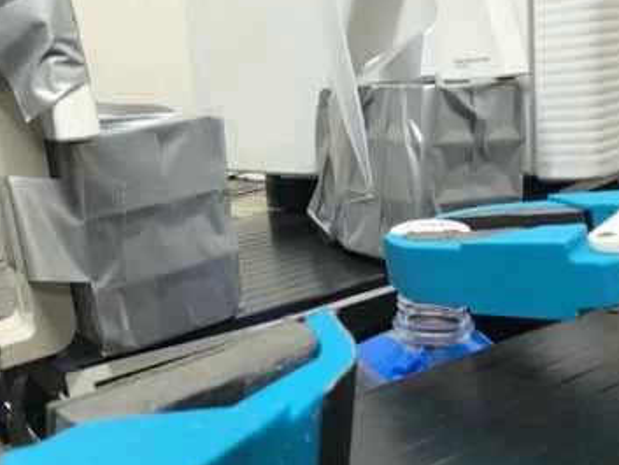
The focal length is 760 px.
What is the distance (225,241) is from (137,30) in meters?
0.800

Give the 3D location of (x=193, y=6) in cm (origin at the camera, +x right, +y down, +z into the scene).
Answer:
(-11.0, -21.5, 71.9)

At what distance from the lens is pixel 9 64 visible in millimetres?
329

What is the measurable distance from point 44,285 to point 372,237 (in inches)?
8.65

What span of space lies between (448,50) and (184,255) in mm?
224

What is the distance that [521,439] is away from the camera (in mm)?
272

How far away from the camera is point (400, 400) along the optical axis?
1.007 ft

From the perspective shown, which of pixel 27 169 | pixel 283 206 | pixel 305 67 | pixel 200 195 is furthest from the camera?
pixel 283 206

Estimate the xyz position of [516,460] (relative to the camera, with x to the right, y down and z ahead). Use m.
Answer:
(0.067, 0.075, 0.260)

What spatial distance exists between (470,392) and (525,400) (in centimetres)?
2.1

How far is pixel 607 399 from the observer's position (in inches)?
11.75

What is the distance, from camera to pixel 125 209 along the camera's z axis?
37.2 cm

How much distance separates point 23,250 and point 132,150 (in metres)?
0.071

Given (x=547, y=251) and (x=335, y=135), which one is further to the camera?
(x=335, y=135)

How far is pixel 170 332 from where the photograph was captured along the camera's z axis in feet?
1.288

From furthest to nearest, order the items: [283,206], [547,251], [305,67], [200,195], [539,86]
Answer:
[283,206] → [305,67] → [539,86] → [200,195] → [547,251]

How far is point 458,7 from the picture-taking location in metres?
0.489

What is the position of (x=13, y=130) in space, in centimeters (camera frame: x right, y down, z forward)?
(-13.9, -4.8, 35.0)

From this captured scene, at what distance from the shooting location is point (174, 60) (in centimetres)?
114.9

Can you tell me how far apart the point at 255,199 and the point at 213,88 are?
0.147 m

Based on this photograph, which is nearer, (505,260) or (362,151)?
(505,260)

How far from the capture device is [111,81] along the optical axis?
110.3cm

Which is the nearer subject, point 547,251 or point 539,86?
point 547,251
